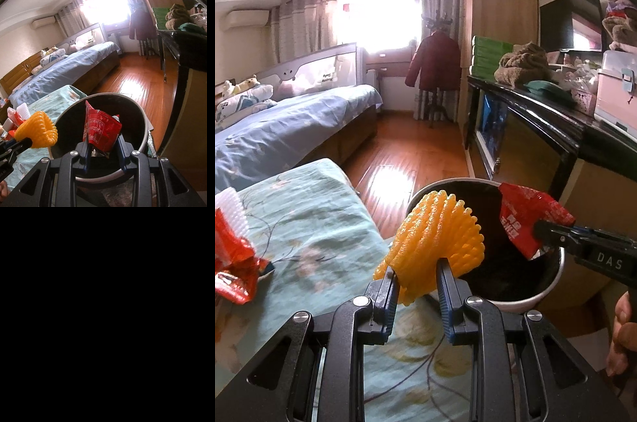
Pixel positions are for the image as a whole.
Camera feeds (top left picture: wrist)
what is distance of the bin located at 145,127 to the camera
approx. 13.8 centimetres
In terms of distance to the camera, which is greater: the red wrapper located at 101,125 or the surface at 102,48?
the surface at 102,48
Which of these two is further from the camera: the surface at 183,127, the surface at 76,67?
the surface at 76,67
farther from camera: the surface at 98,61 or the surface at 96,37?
the surface at 96,37
